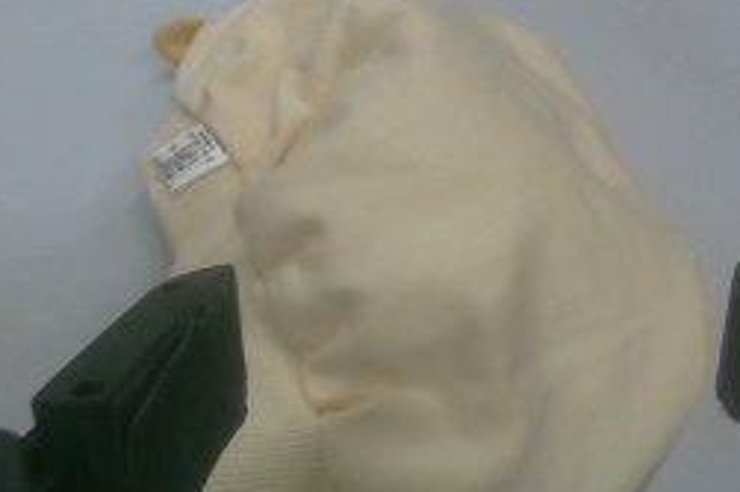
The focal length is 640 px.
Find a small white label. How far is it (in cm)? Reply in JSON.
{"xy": [193, 157], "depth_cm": 19.5}
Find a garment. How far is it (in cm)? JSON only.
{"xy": [443, 293], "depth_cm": 13.3}
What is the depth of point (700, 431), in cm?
21.6
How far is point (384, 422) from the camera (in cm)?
12.6
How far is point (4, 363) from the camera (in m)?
0.18
